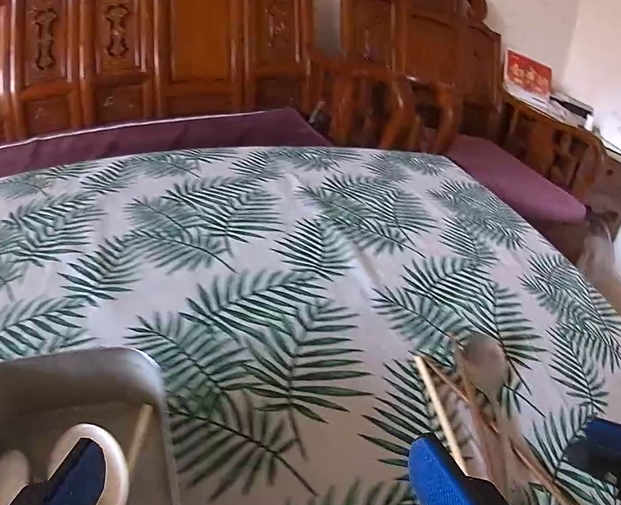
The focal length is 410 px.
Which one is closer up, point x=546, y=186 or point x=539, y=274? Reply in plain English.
Going with point x=539, y=274.
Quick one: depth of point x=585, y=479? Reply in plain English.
I'd say 22 centimetres.
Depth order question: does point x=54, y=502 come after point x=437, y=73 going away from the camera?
no
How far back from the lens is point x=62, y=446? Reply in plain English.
Depth: 17 centimetres.
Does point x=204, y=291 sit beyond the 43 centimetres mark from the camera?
no
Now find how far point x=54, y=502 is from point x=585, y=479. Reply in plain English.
It comes to 34 centimetres.
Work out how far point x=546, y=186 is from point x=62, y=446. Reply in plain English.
Roughly 133 centimetres.
